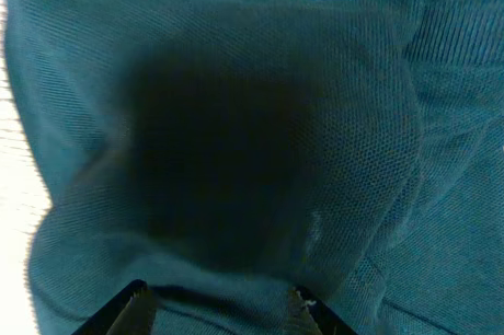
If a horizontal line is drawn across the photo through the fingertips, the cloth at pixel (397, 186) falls above it.
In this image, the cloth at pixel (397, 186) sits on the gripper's right.
